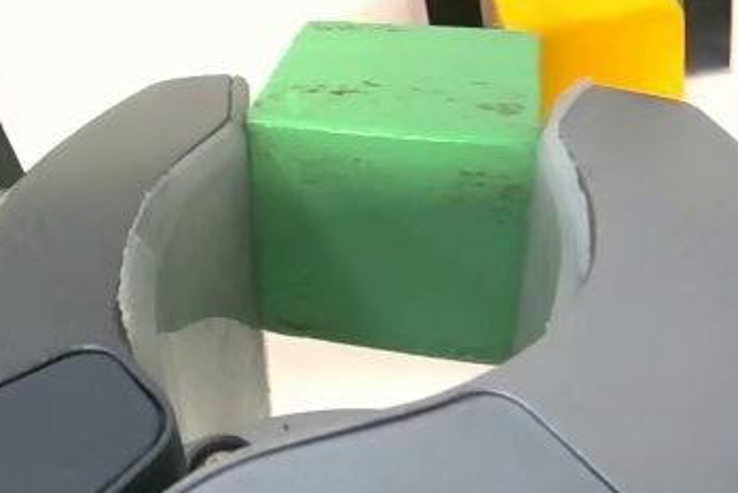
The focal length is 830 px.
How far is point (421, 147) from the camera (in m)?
0.105
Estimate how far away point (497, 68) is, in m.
0.121
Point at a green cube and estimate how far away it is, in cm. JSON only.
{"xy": [394, 134], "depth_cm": 10.6}
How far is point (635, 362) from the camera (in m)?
0.063
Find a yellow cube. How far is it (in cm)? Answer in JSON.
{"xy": [605, 22], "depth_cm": 19.8}
